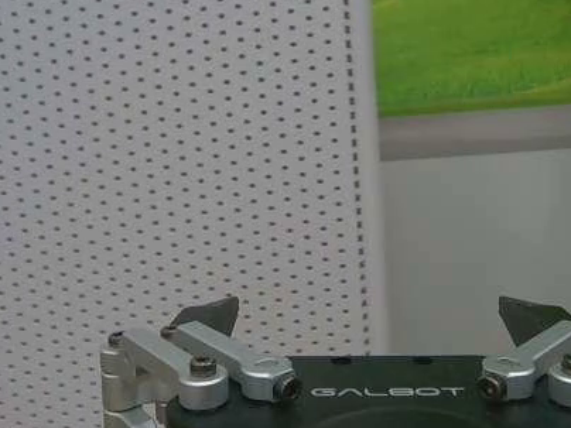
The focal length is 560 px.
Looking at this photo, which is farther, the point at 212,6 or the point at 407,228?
the point at 407,228

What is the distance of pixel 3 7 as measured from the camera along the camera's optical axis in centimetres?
56.1

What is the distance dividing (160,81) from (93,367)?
12.32 inches

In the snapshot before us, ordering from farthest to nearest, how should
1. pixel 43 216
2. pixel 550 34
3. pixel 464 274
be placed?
1. pixel 464 274
2. pixel 550 34
3. pixel 43 216

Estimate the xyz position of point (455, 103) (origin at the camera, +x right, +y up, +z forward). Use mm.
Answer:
(325, 210, 1026)

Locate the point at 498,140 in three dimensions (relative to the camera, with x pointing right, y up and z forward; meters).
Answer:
(0.409, 0.141, 1.029)

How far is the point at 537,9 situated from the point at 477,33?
120 mm

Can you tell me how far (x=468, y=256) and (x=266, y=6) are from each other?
2.375 feet

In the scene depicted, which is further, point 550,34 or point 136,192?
point 550,34

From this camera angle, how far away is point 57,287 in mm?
613

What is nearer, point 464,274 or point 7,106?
point 7,106

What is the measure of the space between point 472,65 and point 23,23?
76.1cm

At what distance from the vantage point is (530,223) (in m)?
1.051

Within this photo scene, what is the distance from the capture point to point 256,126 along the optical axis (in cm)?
55.8

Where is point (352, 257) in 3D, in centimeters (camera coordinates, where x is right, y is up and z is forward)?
(7.0, -4.5, 57.4)

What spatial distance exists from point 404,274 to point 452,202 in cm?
17.3

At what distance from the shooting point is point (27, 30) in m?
0.563

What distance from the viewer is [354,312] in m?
0.584

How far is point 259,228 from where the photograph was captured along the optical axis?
0.577 m

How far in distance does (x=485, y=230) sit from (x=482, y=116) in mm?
224

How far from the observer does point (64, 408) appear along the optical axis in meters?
0.639

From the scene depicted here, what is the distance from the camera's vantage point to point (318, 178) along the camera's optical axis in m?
0.562

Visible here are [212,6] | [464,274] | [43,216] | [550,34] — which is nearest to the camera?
[212,6]
